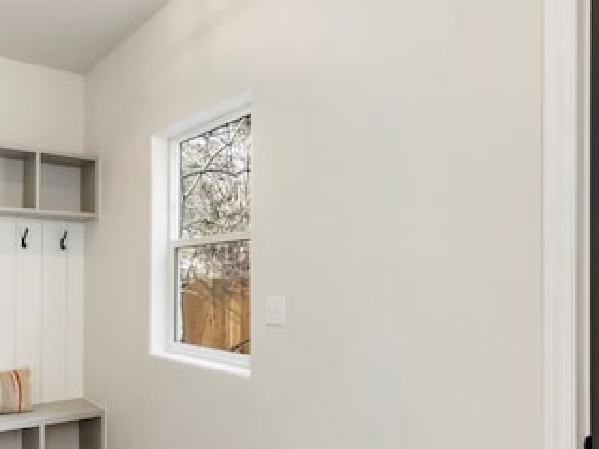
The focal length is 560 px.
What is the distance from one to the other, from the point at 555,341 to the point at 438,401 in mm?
379

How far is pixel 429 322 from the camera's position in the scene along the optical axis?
65.9 inches

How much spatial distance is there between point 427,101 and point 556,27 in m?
0.37

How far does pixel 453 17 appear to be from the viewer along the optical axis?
1.72 meters

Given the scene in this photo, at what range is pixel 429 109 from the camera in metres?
1.74

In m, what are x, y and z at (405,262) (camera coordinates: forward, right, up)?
(1.75, 0.31, -0.12)

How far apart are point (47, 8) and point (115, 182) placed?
99 centimetres

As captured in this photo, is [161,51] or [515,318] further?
[161,51]

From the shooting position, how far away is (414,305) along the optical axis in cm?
172

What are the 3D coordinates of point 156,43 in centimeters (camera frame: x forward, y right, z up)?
(305, -79, 96)

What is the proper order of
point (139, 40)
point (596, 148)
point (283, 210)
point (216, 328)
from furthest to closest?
point (139, 40), point (216, 328), point (283, 210), point (596, 148)

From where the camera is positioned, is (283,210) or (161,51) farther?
(161,51)

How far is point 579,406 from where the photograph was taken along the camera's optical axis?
138 cm

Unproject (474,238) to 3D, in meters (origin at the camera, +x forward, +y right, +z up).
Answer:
(1.60, 0.46, -0.05)

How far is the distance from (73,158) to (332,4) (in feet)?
6.76

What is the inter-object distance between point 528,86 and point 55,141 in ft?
10.1

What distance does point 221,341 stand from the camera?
263 centimetres

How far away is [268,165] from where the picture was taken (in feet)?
7.44

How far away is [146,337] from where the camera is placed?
291 centimetres

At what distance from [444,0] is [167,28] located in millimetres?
1678

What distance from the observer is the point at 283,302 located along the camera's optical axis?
214cm

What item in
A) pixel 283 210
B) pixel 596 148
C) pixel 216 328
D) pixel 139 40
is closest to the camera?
pixel 596 148

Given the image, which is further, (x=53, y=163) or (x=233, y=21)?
(x=53, y=163)
